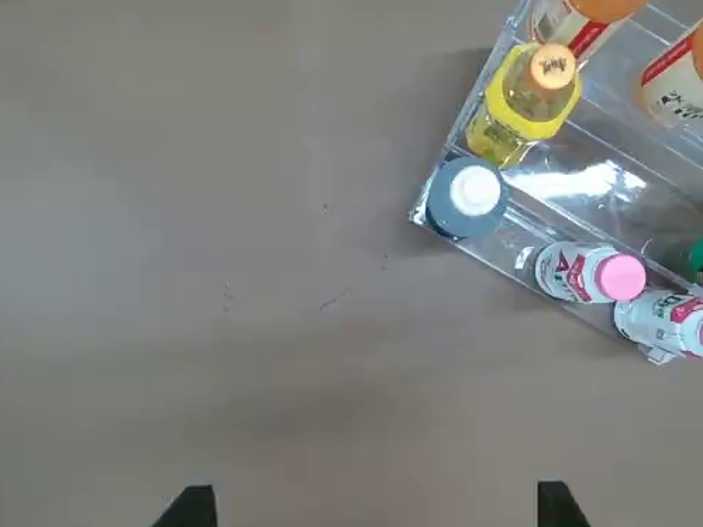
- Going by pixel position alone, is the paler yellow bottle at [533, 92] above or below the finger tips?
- The paler yellow bottle at [533, 92] appears above the finger tips in the 2D image.
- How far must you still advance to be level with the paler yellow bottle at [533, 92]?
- 0.216 meters along the approach axis.
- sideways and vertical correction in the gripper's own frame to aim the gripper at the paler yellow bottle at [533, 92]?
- Move 0.086 meters to the right and 0.162 meters up.
